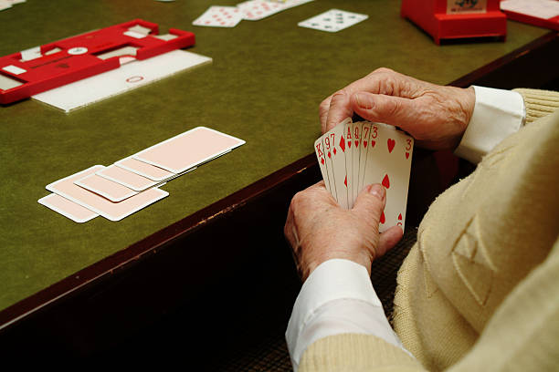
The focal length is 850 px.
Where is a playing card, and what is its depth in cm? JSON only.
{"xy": [101, 201], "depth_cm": 61.4}
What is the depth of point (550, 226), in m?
0.458
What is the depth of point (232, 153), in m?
0.670
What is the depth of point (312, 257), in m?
0.584
